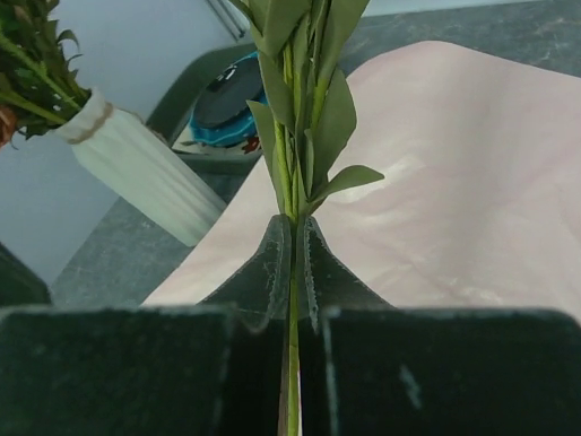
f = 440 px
Looking at this photo directly, which side of the picture is the paper near <521, 198> on, left or right? right
If the photo were mistakenly rotated 180 degrees and then flipped left-to-right, which side of centre would the vase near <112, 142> be on, right or left? left
